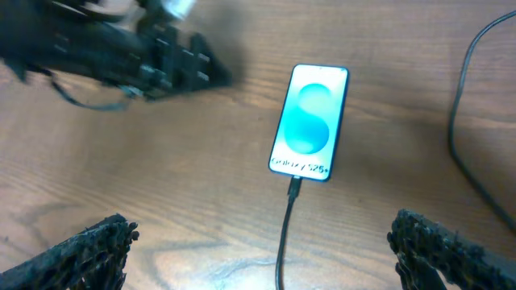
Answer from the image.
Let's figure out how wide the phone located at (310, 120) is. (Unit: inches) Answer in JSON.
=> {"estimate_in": 3}
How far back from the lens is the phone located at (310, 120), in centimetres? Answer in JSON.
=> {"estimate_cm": 33}
